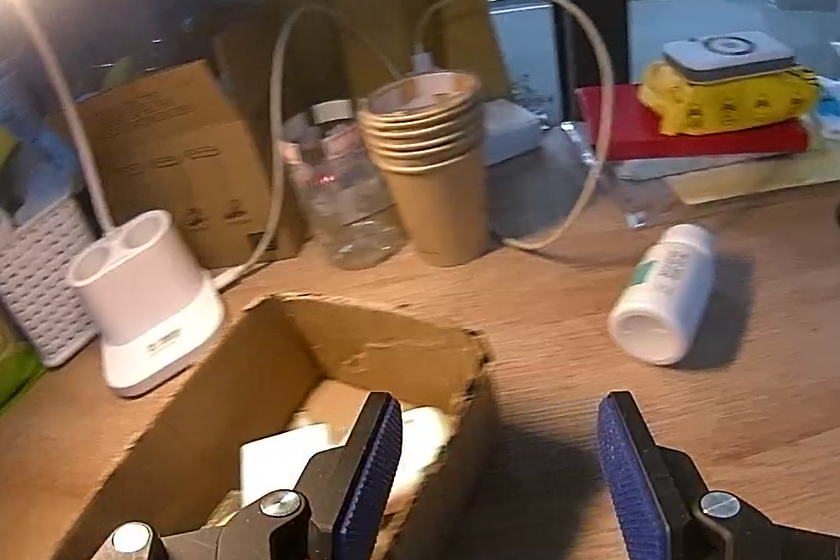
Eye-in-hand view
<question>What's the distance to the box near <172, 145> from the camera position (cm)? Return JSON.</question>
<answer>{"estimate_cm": 30.8}</answer>
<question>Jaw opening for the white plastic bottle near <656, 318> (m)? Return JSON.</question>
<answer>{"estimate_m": 0.041}</answer>
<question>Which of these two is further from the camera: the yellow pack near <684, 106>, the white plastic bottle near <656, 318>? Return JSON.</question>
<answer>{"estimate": "yellow pack"}</answer>
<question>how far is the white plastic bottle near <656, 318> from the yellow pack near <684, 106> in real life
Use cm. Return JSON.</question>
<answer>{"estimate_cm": 18.4}</answer>
